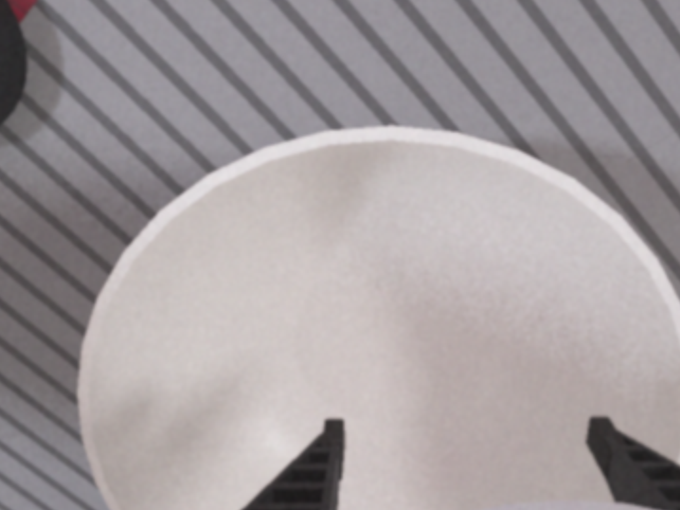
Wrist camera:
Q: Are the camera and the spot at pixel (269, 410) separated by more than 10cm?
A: Yes.
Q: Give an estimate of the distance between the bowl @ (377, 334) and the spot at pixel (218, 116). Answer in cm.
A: 9.9
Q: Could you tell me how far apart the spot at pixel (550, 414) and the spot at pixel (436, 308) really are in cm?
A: 5.9
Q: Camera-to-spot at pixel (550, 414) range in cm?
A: 22.1
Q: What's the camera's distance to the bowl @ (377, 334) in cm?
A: 23.7
